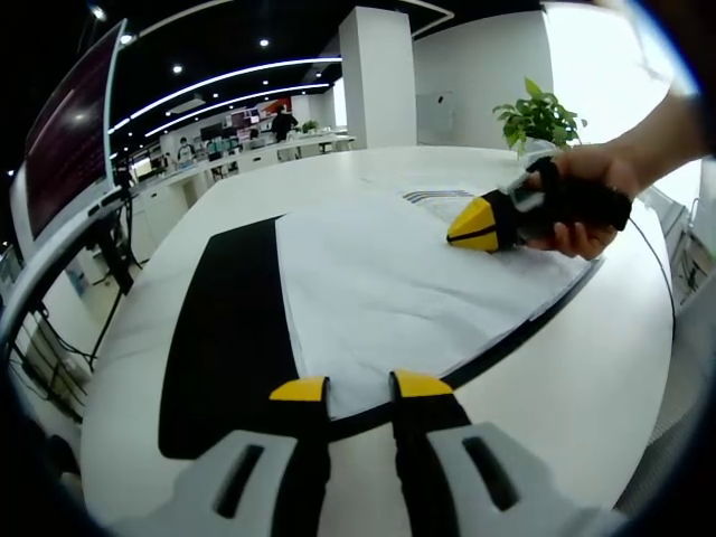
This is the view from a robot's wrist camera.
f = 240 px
nearer of pixel (352,341) and pixel (191,244): Pixel (352,341)
nearer of pixel (490,121) and pixel (235,121): Pixel (490,121)
nearer of pixel (283,139) and pixel (316,234): Pixel (316,234)
pixel (360,470) camera range: 0.081 meters
dist pixel (283,139) to pixel (490,121): 3.338 meters
range pixel (360,470) to pixel (316,234): 0.240 meters
line length pixel (235,121) to pixel (191,244): 4.984 meters
